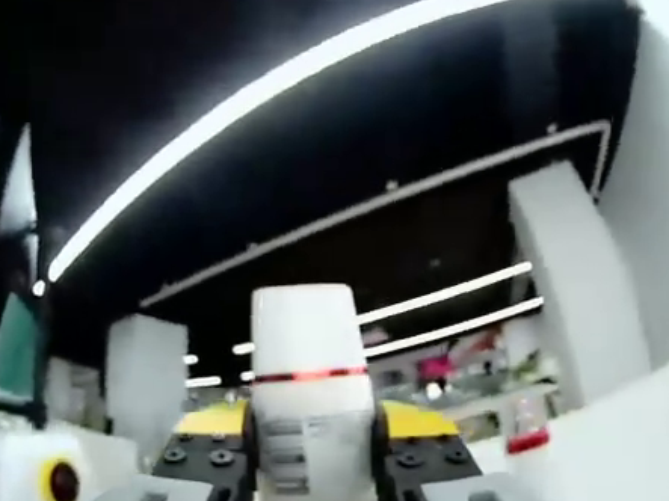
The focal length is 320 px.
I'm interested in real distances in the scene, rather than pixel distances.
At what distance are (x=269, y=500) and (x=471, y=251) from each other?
4.103 meters

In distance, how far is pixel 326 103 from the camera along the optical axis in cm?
210.7

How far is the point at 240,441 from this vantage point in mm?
73

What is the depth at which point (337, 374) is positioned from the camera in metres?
0.093

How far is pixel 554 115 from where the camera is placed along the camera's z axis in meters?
2.077

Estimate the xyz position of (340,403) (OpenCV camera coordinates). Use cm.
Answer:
(0.2, 4.5, 8.7)

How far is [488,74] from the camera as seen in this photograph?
1.848m

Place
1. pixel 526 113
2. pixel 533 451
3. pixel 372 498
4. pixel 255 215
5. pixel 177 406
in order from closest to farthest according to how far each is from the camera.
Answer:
pixel 372 498
pixel 533 451
pixel 526 113
pixel 255 215
pixel 177 406

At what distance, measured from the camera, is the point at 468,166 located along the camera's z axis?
2477 mm

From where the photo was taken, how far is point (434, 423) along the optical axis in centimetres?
8.2

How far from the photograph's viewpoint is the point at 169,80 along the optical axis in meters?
1.750

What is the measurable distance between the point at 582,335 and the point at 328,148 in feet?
8.222

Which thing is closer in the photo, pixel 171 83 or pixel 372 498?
pixel 372 498

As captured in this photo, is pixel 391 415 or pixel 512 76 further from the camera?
pixel 512 76

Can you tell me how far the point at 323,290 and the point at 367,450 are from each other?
5.6 centimetres

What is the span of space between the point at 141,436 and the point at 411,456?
458.7cm

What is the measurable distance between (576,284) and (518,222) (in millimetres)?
910

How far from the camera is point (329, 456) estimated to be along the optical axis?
0.078 meters

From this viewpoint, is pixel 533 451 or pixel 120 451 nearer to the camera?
pixel 533 451

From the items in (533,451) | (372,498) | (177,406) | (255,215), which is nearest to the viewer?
(372,498)

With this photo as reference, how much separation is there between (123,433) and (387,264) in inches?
162.84

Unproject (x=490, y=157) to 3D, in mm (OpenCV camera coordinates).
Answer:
(1313, -791, 2403)

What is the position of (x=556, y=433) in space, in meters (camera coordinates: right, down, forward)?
(0.528, 0.417, 0.522)
